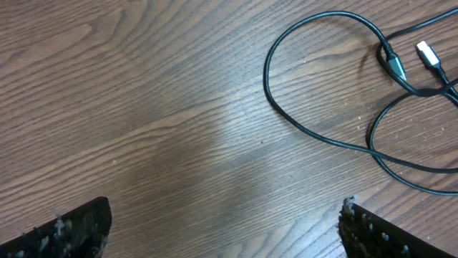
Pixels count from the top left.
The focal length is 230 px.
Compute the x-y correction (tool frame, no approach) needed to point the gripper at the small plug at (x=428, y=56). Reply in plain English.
Shift it 21.7 centimeters to the right and 3.4 centimeters up.

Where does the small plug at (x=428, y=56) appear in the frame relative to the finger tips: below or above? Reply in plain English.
In the frame, the small plug at (x=428, y=56) is above the finger tips.

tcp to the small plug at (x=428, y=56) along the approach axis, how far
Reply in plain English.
About 19.0 centimeters along the axis.

